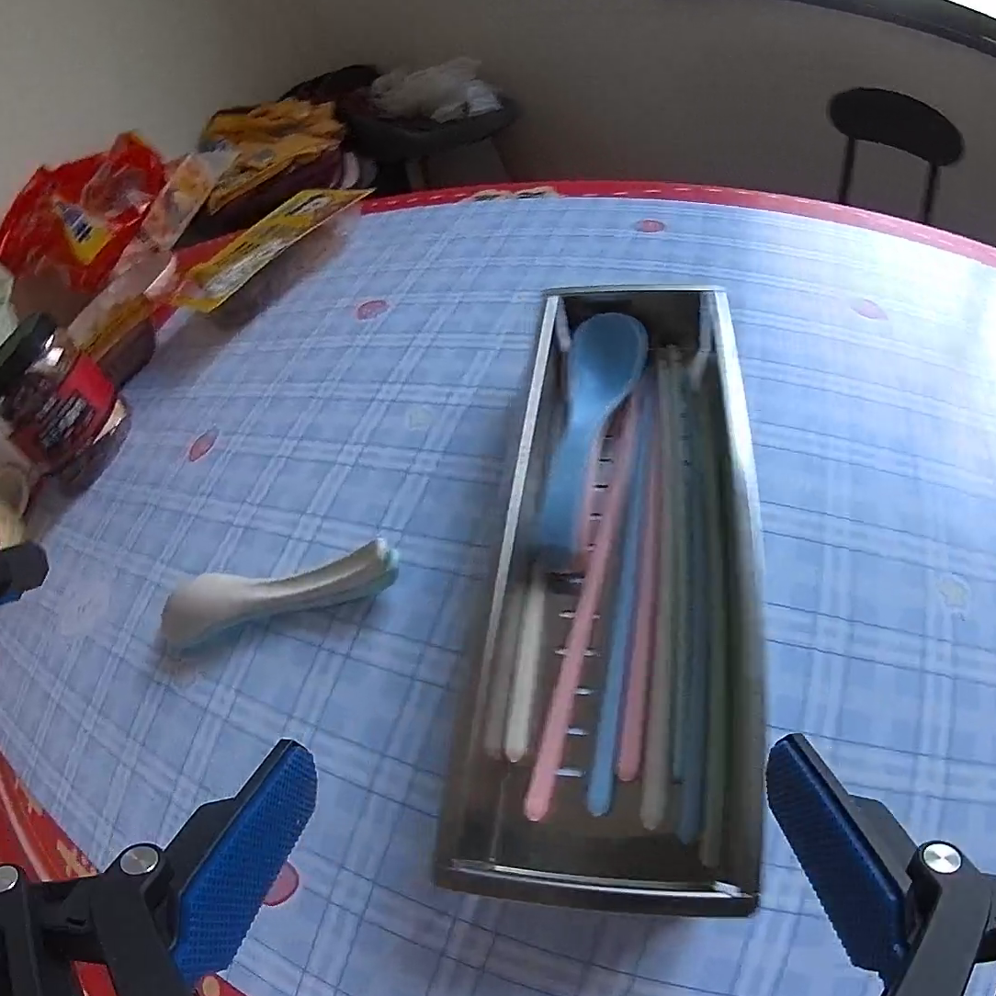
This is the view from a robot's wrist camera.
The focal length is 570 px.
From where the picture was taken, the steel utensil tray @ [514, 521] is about 21.2 cm away.
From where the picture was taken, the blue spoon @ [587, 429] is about 24.8 cm away.
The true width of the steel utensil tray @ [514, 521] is 9.3 cm.
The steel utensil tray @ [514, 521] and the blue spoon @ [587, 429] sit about 6.6 cm from each other.
